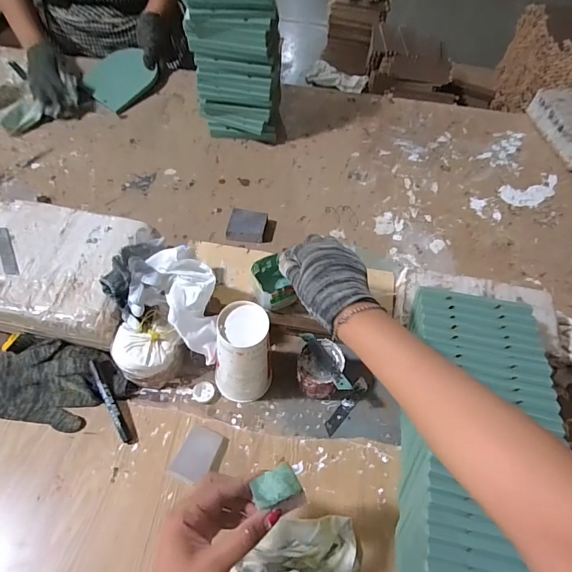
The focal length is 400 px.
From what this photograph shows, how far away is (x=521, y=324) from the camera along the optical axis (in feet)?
1.664

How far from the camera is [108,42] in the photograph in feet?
3.424

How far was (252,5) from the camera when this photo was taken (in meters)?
0.665

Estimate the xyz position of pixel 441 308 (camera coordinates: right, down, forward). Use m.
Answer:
(0.202, 0.030, 0.519)

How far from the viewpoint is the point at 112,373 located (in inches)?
23.47

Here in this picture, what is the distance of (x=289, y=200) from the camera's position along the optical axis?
81.2 centimetres

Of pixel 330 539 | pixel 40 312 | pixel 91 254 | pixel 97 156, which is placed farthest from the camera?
pixel 97 156

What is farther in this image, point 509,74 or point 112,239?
point 509,74

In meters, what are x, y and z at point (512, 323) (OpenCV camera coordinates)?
(0.290, 0.048, 0.509)

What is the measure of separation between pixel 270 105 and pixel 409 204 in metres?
0.348

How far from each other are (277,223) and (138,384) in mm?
387

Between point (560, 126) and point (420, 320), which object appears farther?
point (560, 126)

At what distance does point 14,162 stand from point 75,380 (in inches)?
21.76

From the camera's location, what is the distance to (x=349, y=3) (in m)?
2.206

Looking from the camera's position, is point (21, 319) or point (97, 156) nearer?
point (21, 319)

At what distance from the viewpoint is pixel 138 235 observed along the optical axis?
63.8 centimetres

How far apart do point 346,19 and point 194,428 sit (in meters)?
2.403

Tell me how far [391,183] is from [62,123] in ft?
2.449

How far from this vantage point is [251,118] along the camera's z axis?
0.828m

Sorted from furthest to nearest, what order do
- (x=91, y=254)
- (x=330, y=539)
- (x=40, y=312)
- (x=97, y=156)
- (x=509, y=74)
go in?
(x=509, y=74), (x=97, y=156), (x=91, y=254), (x=40, y=312), (x=330, y=539)

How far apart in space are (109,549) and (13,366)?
30.3 cm

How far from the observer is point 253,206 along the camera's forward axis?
0.790m

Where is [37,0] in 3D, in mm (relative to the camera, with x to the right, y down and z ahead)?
(-608, -696, 973)
